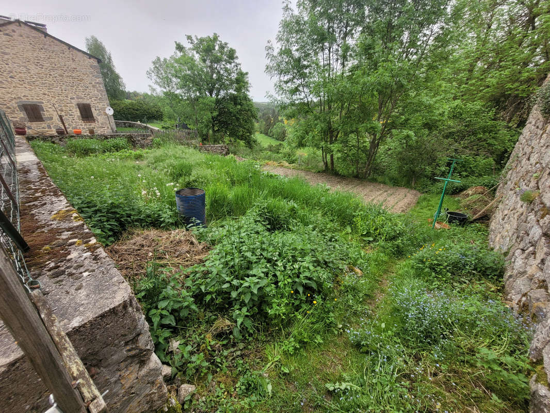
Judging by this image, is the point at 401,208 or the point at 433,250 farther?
the point at 401,208

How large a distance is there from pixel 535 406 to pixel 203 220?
395 cm

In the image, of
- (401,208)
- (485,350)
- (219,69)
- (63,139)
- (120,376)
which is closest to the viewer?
(120,376)

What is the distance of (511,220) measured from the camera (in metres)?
3.19

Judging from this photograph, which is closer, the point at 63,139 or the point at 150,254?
the point at 150,254

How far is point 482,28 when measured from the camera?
8023mm

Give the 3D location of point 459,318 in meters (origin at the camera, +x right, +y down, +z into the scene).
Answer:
(1.95, 1.19, 2.04)

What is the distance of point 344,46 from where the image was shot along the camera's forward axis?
7.48m

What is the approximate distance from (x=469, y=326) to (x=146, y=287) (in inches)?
126

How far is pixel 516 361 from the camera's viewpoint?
5.40ft

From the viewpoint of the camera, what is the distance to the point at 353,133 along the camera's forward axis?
9.05 m

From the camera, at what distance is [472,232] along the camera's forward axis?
13.4 feet

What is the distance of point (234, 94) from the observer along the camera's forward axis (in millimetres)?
15742

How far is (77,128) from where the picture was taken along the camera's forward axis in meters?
12.1

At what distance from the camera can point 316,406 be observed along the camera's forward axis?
1.51 metres

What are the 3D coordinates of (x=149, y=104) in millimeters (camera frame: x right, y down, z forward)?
(-18655, -15193, 28766)

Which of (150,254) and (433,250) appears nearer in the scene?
(150,254)

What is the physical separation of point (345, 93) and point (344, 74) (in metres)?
1.28

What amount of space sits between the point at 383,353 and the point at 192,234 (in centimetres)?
266

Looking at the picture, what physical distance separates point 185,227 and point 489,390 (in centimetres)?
372

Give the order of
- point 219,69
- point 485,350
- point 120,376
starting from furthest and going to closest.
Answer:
point 219,69 > point 485,350 > point 120,376

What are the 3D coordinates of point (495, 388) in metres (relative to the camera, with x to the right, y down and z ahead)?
(1.80, 1.48, 1.58)

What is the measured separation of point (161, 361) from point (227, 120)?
17.3m
